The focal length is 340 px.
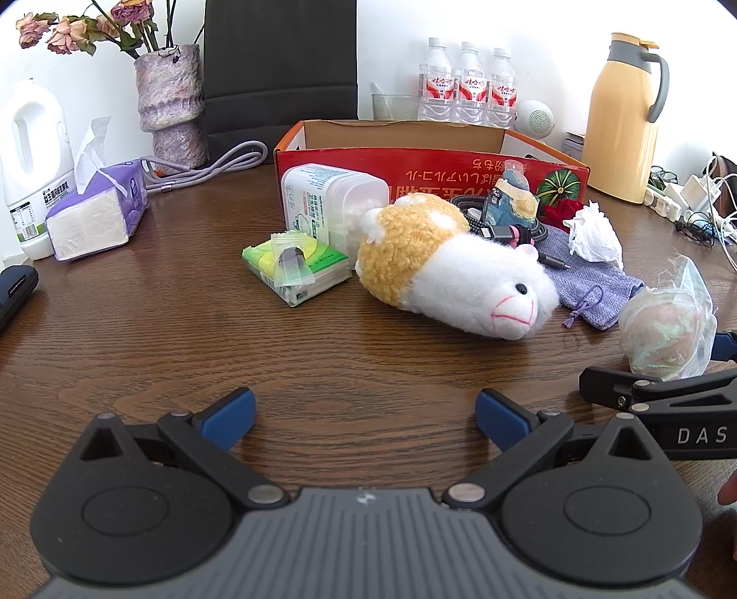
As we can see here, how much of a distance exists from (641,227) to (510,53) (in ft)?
1.304

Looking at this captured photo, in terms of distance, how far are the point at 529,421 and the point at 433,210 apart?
0.134 meters

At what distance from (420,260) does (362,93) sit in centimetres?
53.6

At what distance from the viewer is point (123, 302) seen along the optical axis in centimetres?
22.1

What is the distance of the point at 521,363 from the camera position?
7.04 inches

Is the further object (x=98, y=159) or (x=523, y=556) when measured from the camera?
(x=98, y=159)

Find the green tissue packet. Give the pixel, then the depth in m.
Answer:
(329, 263), 0.219 m

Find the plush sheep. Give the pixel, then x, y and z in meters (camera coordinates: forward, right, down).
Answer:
(451, 267), at (0.173, 0.043, -0.021)

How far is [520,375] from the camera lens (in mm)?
172

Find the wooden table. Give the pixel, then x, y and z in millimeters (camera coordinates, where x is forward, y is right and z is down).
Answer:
(184, 286), at (237, -140, -17)

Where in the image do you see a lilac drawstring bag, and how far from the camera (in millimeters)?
(594, 286), 214 millimeters

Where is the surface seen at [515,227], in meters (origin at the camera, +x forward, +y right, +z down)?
(0.243, 0.114, -0.062)

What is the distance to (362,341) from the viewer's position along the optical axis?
19.4 centimetres

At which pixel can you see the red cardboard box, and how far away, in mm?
[433, 166], 295 mm

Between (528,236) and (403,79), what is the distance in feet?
1.572

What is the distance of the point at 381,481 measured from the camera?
0.128 meters

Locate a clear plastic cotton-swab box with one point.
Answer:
[331, 203]

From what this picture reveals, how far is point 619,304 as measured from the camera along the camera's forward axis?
19.8cm

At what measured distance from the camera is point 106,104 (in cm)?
47.9

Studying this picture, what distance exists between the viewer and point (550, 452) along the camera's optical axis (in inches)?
2.87

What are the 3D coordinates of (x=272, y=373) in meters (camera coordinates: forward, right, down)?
(0.174, -0.050, 0.034)

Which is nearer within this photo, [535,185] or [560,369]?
[560,369]

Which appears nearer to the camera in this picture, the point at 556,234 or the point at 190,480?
the point at 190,480
